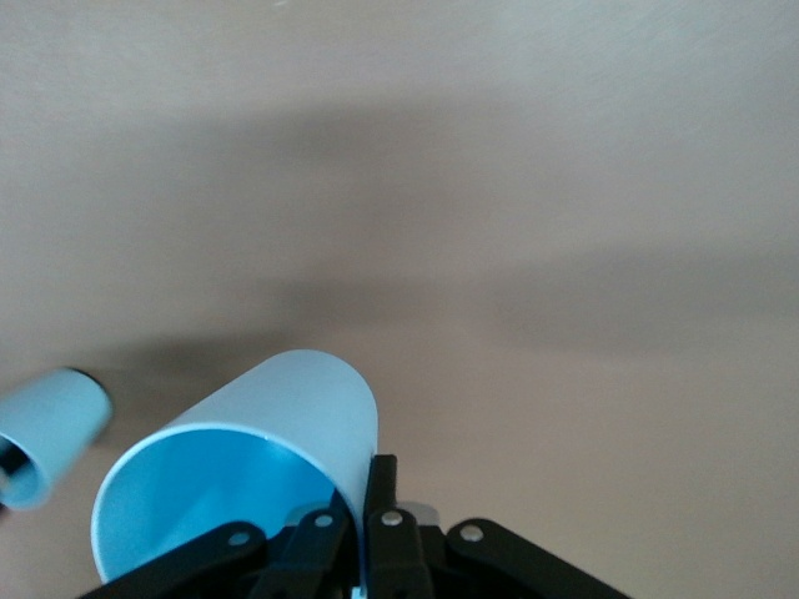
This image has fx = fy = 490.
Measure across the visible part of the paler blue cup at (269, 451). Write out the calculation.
True size ≈ 8.4 cm
Edge pixels: (103, 484), (376, 431)
Apparent size = √((376 - 103)² + (484 - 431)²) = 278 px
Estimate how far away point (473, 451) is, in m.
0.371
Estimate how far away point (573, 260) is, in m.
0.298
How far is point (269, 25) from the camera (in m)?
0.267
